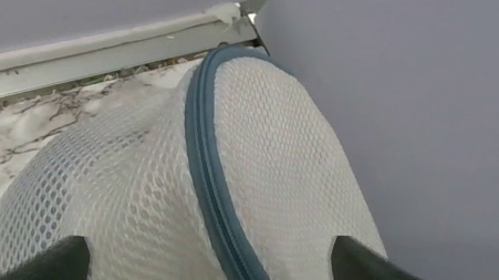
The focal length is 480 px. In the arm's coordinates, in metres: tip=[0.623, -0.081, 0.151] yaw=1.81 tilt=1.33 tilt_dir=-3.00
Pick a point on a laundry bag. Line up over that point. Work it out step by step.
Laundry bag: pixel (200, 185)
Where the gripper would land: (207, 245)
Error right in the picture ≈ -0.005 m
Error up in the picture ≈ 0.016 m
Picture right, in the arm's axes = (cos(yaw), sin(yaw)) = (cos(1.81), sin(1.81)) = (-0.237, 0.972)
Picture up, in the arm's axes = (-sin(yaw), cos(yaw)) = (-0.972, -0.237)
Move = error right * picture right + error up * picture up = -0.005 * (-0.237, 0.972) + 0.016 * (-0.972, -0.237) = (-0.014, -0.009) m
Target = tip + move = (0.623, -0.081) + (-0.014, -0.009) = (0.609, -0.090) m
Distance to move = sqrt((-0.014)^2 + (-0.009)^2) = 0.017 m
Lined up already (within 0.02 m)? 0.017 < 0.02, so yes
